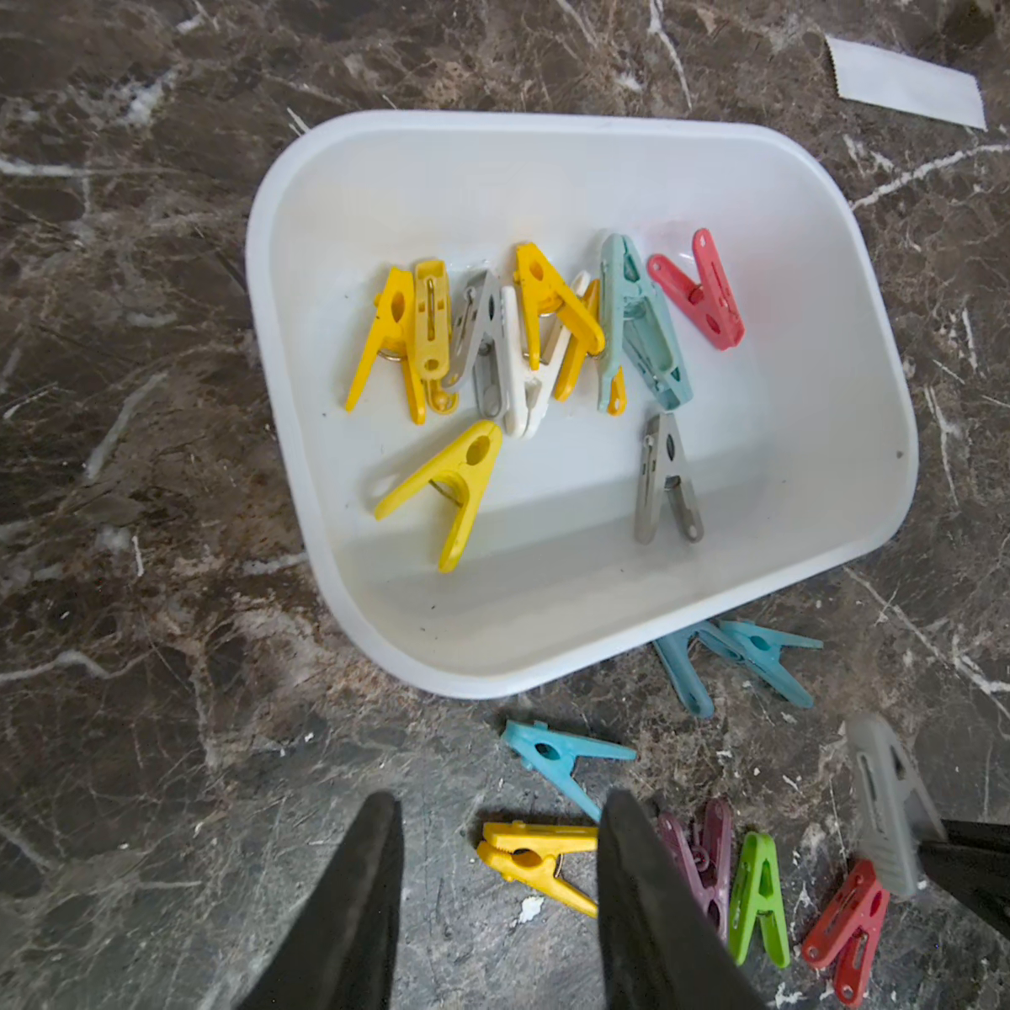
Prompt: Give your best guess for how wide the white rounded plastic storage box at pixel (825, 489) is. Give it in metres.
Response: Probably around 0.171m.

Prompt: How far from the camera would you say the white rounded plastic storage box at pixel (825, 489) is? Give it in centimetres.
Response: Maybe 25.8cm.

